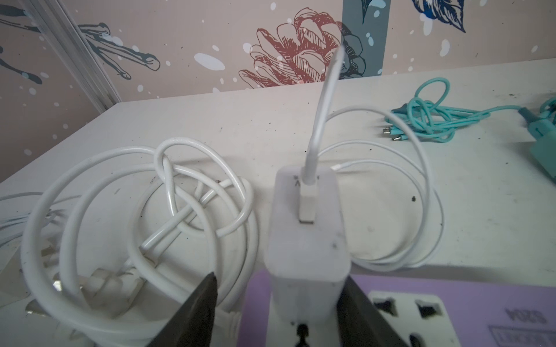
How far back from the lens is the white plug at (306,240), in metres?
0.067 metres

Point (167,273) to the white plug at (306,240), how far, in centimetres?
13.7 centimetres

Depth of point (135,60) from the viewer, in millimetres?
433 millimetres

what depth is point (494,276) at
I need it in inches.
4.9 inches

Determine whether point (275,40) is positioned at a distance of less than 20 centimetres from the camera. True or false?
false

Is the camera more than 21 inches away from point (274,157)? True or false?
false

